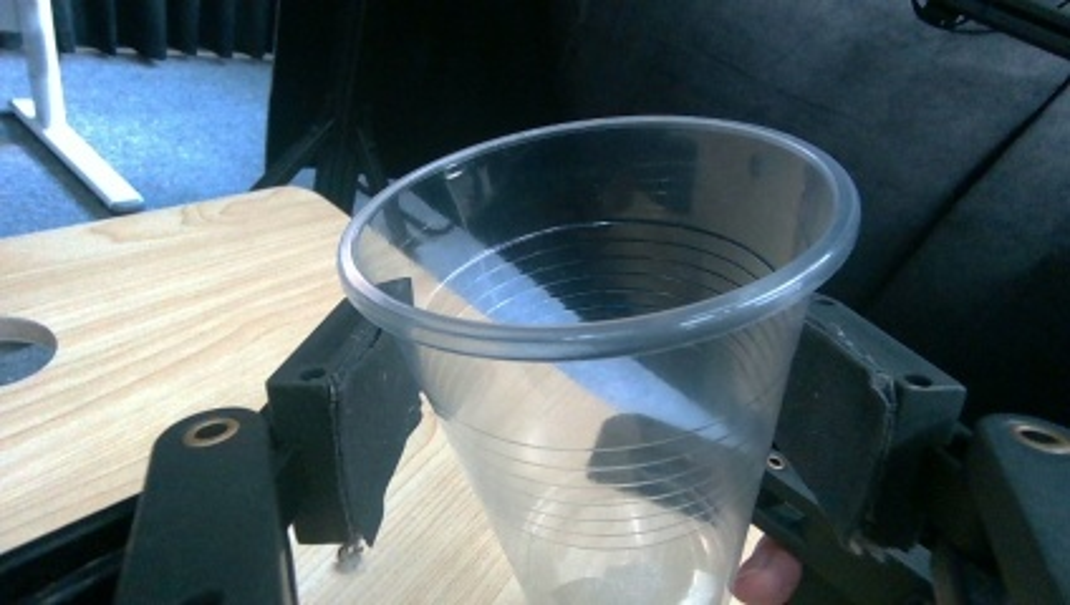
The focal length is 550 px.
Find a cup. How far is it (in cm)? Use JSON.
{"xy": [614, 248], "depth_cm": 12.9}
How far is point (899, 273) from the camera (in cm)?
87.7
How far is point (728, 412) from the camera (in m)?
0.070
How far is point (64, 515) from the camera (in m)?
0.222
